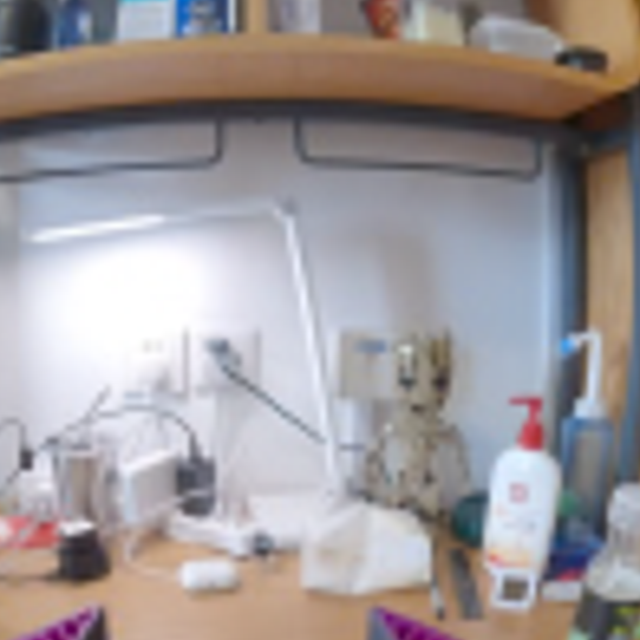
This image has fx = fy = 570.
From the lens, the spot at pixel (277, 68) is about 510 millimeters away.
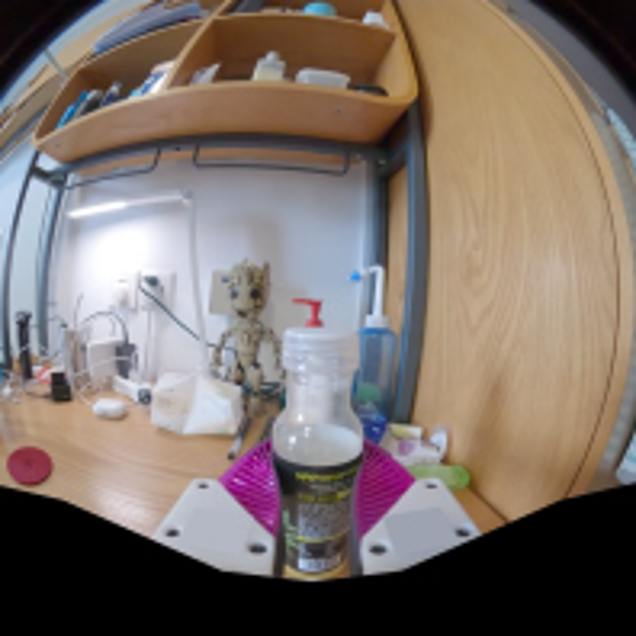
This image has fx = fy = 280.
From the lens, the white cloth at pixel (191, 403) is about 363 millimeters away.
